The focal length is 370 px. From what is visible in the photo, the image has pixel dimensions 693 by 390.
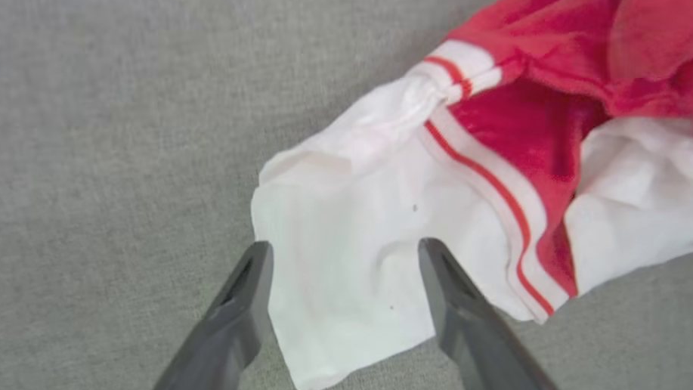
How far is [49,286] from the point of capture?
0.150 m

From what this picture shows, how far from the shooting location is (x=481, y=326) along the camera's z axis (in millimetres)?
72

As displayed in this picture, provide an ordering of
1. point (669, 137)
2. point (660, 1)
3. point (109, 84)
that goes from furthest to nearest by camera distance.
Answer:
point (109, 84) > point (669, 137) > point (660, 1)

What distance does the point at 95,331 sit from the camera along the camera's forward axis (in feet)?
0.495

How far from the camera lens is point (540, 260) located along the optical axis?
0.148 meters

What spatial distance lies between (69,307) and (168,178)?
6.6 cm

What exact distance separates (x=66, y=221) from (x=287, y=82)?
10.7 cm

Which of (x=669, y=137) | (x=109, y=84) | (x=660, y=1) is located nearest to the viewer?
(x=660, y=1)

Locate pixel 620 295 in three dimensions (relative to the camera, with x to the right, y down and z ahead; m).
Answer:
(0.131, 0.048, 0.174)

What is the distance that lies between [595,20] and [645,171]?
58 millimetres

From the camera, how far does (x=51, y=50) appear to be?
155 mm

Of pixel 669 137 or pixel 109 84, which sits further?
pixel 109 84

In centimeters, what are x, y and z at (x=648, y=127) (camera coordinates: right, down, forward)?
(10.8, -2.4, 13.0)

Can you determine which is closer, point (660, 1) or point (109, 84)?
point (660, 1)

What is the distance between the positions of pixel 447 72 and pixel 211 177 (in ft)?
0.329

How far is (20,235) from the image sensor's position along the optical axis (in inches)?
5.90

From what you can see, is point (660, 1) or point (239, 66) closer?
point (660, 1)

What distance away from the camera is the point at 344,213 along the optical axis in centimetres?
14.6

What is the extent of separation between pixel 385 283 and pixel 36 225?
0.144 m

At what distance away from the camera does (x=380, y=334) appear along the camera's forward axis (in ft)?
0.489

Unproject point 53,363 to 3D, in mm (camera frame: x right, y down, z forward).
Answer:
(-120, 69, 150)

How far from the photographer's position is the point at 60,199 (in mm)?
151

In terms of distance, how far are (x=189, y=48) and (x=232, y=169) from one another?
5.5 centimetres
